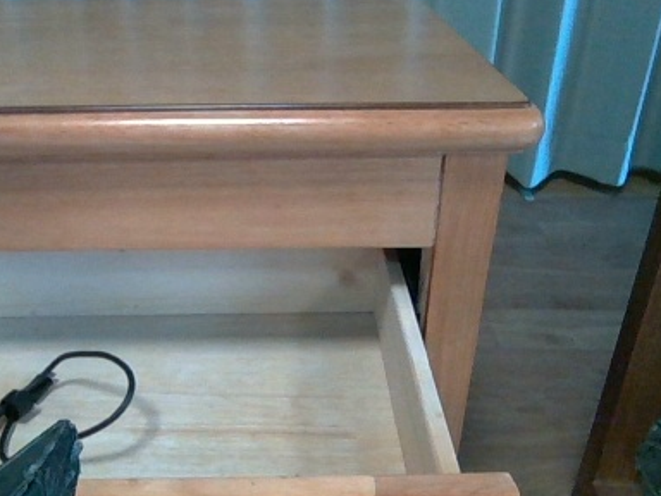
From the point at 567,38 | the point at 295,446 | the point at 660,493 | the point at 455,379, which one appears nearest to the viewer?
the point at 660,493

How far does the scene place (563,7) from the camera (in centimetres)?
142.0

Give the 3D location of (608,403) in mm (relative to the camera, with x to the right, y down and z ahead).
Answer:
(279, 157, 695)

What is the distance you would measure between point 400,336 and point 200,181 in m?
0.154

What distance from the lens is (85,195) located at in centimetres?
39.4

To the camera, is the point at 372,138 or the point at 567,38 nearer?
the point at 372,138

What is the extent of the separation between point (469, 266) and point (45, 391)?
302 mm

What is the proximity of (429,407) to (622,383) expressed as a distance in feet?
1.277

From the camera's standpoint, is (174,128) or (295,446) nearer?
(174,128)

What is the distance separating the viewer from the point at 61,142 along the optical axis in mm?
367

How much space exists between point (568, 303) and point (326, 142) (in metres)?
0.892

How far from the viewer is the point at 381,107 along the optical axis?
0.388 metres

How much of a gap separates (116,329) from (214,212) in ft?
0.587

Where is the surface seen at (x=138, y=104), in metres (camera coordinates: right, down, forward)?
(-0.106, -0.079, 0.378)

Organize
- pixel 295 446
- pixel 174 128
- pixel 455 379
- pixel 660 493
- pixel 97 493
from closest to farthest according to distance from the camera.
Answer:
1. pixel 660 493
2. pixel 97 493
3. pixel 174 128
4. pixel 295 446
5. pixel 455 379

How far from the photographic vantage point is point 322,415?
448mm

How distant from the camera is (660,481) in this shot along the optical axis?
98 millimetres

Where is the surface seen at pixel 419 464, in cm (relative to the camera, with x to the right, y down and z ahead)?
(4.7, 11.6, 36.4)

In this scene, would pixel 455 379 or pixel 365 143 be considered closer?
pixel 365 143

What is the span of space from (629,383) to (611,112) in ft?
3.353

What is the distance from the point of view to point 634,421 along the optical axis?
0.691 metres

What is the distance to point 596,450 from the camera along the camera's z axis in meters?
0.721

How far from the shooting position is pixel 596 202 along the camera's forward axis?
1.540m
